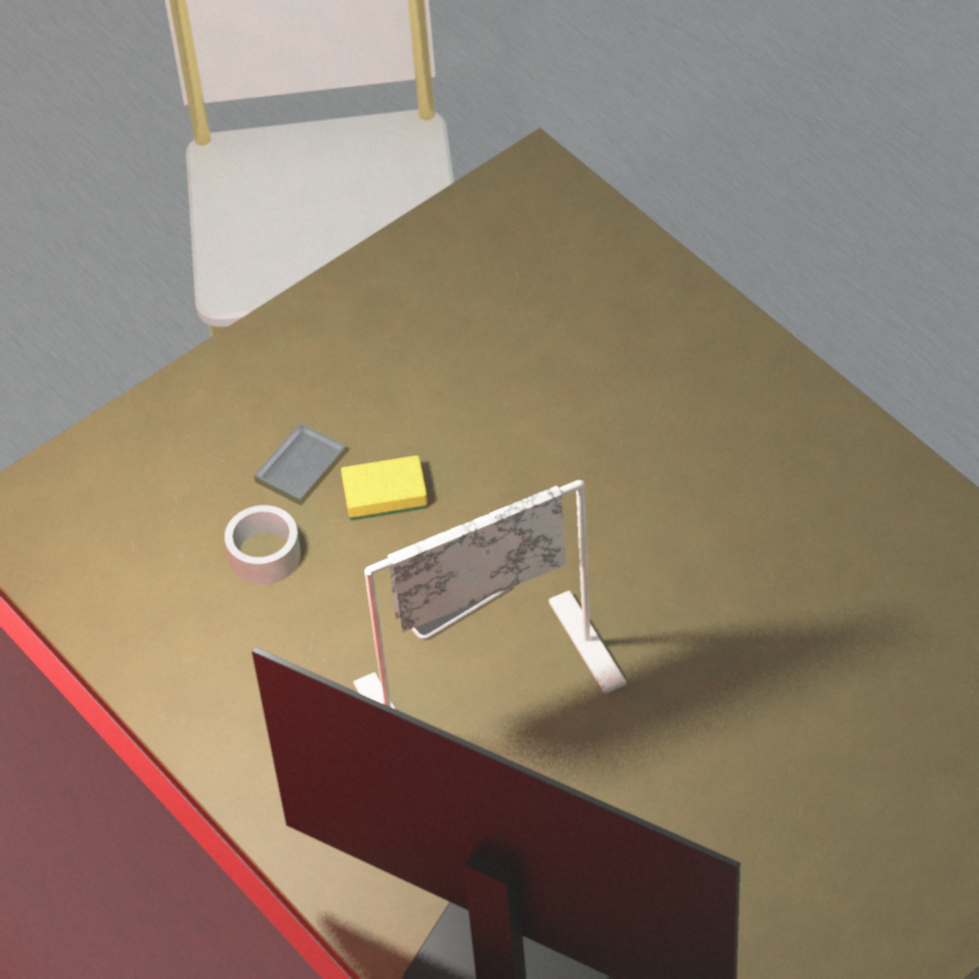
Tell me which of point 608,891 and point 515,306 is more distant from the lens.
point 515,306
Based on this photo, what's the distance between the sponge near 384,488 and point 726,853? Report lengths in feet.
2.3 ft
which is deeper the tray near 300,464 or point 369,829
the tray near 300,464
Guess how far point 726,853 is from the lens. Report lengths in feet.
12.1 ft
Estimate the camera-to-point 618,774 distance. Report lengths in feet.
12.4 ft
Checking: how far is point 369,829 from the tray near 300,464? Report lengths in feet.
2.4 ft
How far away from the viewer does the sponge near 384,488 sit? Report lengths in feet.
13.2 ft
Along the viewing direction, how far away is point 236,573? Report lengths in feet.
13.1 ft
